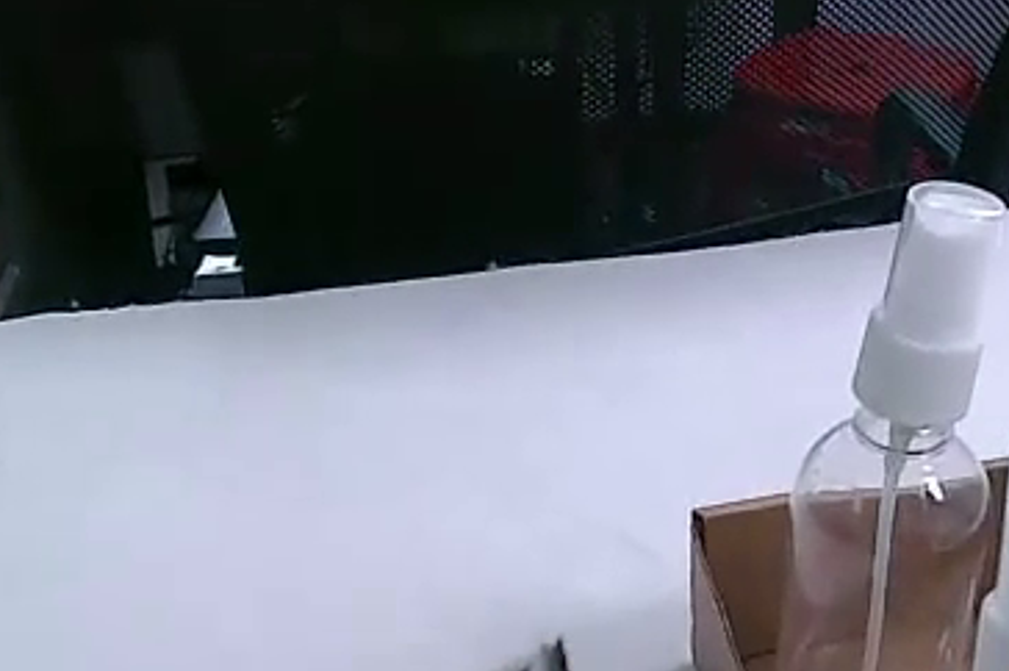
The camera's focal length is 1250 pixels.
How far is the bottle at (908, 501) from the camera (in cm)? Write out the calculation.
Real size ≈ 4.2 cm
Endpoints: (794, 491), (987, 508)
Size in the image = √((987 − 794)² + (508 − 491)²) = 194 px
Depth = focal length × real size ÷ size in the image = 1250 × 4.2 ÷ 194 = 27.1 cm
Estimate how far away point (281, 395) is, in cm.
45.3
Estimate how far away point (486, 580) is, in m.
0.370
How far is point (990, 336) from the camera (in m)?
0.473
